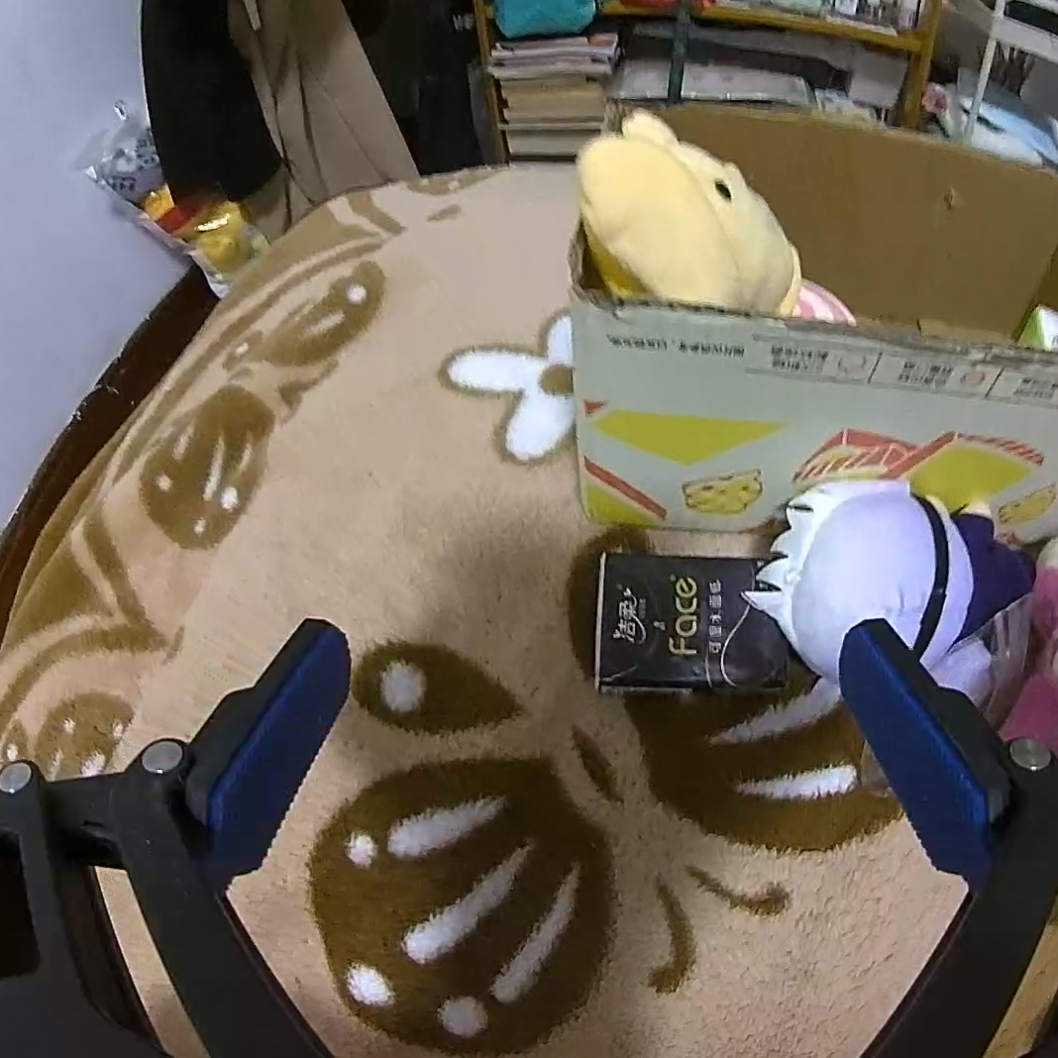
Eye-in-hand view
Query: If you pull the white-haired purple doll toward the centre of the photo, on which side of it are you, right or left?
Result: left
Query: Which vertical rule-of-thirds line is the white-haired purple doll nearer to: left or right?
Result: right
